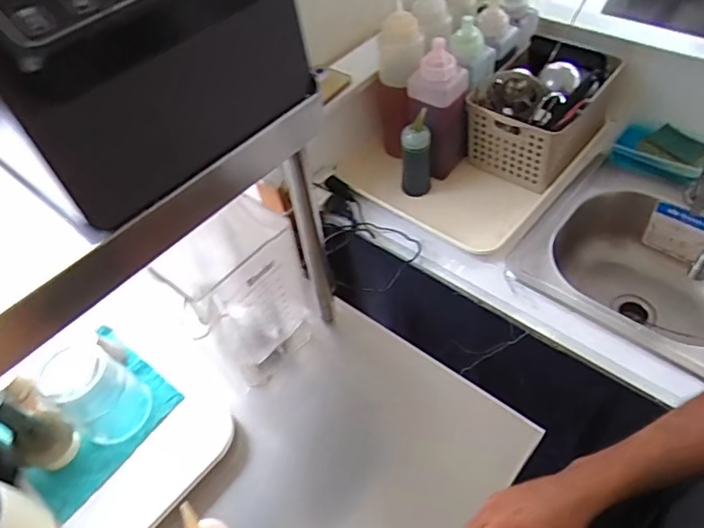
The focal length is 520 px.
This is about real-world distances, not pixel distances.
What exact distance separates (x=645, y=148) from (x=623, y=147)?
0.036 m

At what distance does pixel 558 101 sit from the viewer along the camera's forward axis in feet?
2.681

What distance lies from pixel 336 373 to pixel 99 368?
11.97 inches

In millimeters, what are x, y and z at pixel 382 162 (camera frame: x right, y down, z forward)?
(57, -191, 976)

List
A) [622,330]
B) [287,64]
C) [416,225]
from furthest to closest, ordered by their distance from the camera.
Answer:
[416,225]
[622,330]
[287,64]

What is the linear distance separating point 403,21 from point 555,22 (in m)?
0.364

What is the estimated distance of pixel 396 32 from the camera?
82.4 centimetres

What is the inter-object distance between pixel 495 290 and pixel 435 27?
461 millimetres

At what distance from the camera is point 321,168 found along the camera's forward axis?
960 mm

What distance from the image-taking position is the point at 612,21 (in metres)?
0.986

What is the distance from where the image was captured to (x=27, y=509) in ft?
1.887

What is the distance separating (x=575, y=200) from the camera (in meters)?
0.871

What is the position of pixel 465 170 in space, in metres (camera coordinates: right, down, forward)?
(0.209, -0.173, 0.952)

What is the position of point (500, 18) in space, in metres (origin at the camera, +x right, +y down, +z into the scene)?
(0.263, -0.434, 0.911)

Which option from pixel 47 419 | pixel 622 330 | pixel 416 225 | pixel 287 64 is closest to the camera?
pixel 287 64

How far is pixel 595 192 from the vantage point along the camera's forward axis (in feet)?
2.935

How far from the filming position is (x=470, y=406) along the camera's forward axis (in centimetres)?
76.7

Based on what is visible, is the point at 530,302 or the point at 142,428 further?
the point at 530,302

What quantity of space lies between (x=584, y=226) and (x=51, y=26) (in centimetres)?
82.4

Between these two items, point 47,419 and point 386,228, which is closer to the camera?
point 47,419

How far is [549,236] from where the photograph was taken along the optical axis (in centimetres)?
83.2

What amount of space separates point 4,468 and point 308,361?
36.7 centimetres

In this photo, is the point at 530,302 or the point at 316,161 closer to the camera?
the point at 530,302
